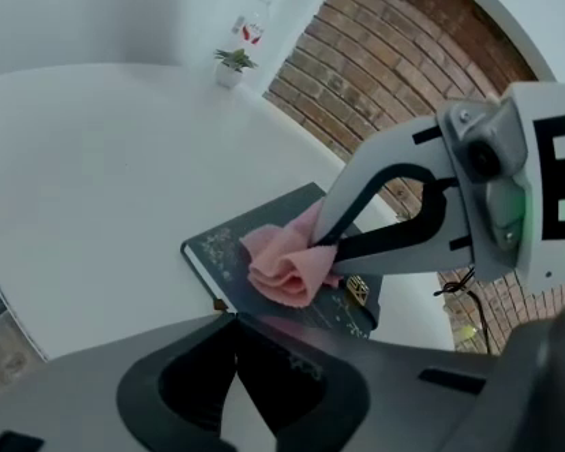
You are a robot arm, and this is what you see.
the notebook near (221, 251) vs the small potted plant near (236, 62) nearer camera: notebook
the spot at pixel (384, 216) vs the spot at pixel (366, 180) nearer camera: spot at pixel (366, 180)
the white table near (98, 170) vs the spot at pixel (191, 183) nearer camera: white table near (98, 170)
the cloth near (288, 266) vs the spot at pixel (249, 131) nearer camera: cloth near (288, 266)
the spot at pixel (156, 68) vs the spot at pixel (262, 239) nearer camera: spot at pixel (262, 239)
depth to the spot at pixel (122, 40) (inches): 9
